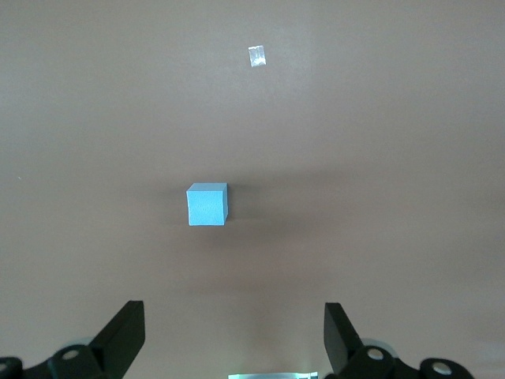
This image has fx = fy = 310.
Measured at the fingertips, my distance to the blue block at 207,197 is 14 inches.
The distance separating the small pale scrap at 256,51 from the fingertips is 17 inches.
